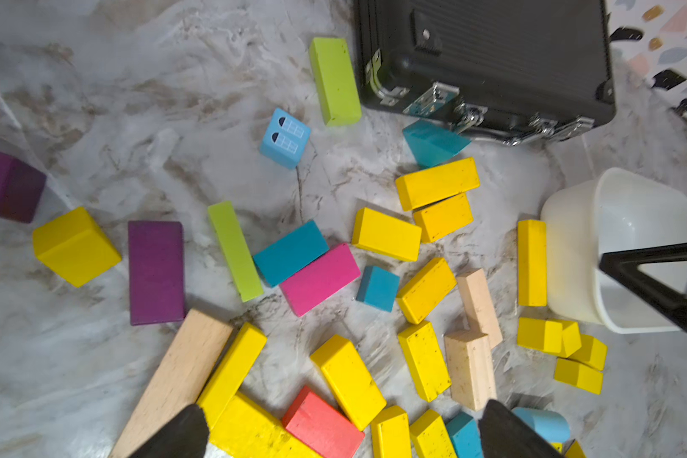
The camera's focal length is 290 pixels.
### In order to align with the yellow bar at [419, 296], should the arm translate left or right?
Right

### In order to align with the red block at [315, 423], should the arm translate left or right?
Left

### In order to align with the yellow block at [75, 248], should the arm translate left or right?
Left

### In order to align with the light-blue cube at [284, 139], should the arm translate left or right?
Left

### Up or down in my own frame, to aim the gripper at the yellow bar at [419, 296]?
Down

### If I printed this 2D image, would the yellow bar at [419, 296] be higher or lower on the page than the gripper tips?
Higher

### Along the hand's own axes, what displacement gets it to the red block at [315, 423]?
Left: 2.0 cm, down: 11.1 cm and forward: 7.3 cm

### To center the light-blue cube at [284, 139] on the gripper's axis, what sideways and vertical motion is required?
Left: 4.2 cm and up: 6.4 cm

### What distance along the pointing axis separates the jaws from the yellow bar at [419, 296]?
14.8 cm

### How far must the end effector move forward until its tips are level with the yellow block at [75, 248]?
8.2 cm

